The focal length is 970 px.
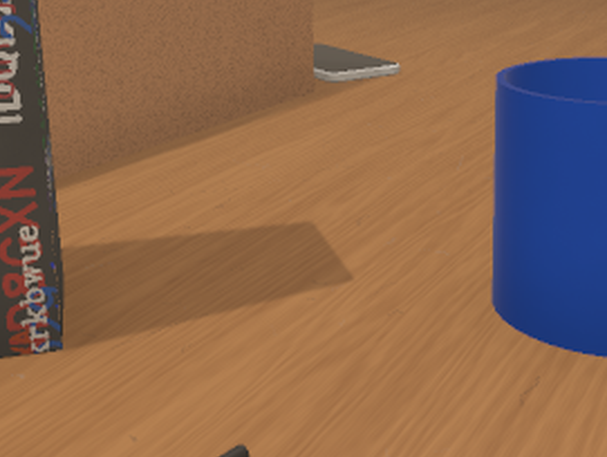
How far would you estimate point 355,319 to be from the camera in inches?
13.89

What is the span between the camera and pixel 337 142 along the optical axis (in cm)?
58.6

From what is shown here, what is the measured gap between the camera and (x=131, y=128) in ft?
1.871

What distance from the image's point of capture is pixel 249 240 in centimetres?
43.1

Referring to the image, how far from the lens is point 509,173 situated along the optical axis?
0.328 m

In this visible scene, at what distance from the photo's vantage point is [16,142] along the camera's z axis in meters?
0.309

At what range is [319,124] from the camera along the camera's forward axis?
63.1cm
